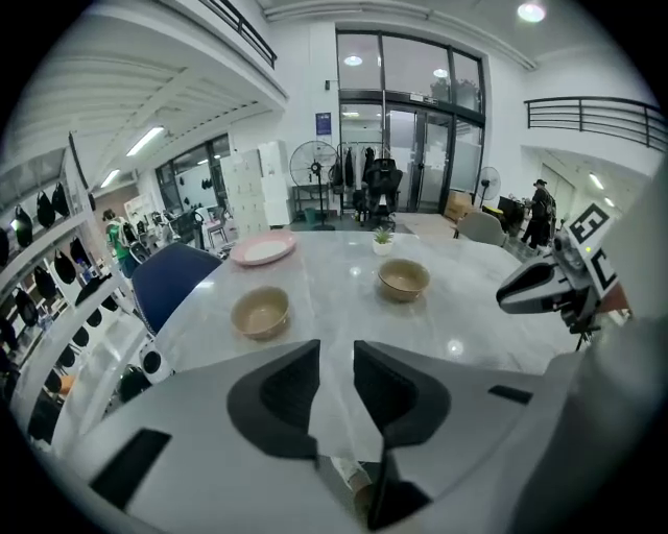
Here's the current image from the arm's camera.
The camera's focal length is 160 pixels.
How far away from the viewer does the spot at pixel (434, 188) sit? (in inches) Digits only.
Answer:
123.2
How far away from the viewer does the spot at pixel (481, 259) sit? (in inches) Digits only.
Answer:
17.8
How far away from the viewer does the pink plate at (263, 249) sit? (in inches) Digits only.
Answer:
21.3
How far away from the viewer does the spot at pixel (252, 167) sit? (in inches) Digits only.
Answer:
97.1
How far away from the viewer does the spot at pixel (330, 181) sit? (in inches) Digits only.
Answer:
115.9
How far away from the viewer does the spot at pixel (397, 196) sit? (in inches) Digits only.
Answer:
89.4
